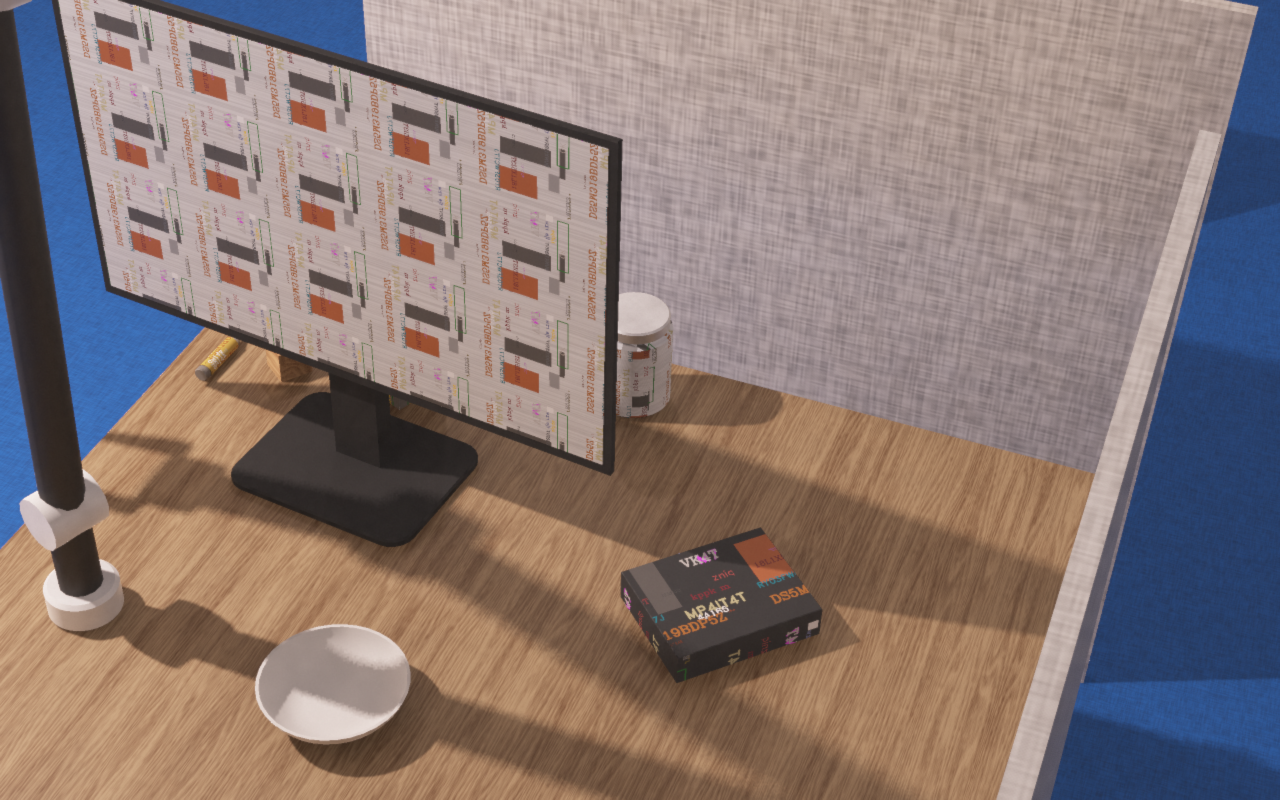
Between the box at <720, 604> and the monitor at <354, 249>, how far is it (m)? 0.49 m
Is the box at <720, 604> less than 4 m out from the lens? yes
Can you tell how far the point at <310, 373> is from the camera (m)? 2.16 m
Which has more distance from the camera: the bowl at <333, 683> or the marker at <216, 358>? the marker
